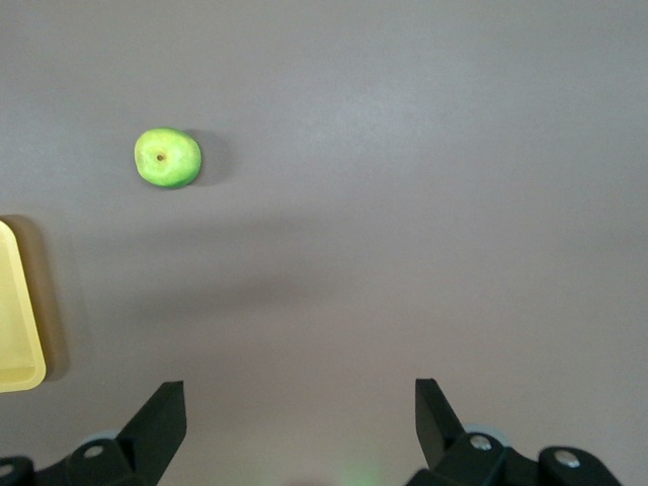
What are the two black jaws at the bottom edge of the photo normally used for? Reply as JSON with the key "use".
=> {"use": "gripping and picking up objects"}
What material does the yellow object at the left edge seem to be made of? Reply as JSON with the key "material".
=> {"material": "plastic"}
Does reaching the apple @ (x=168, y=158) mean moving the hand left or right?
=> left
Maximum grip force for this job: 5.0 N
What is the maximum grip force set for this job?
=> The maximum grip force is set to 5.0 N.
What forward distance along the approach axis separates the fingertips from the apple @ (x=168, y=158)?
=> 35 cm
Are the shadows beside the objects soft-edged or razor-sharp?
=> Soft-edged
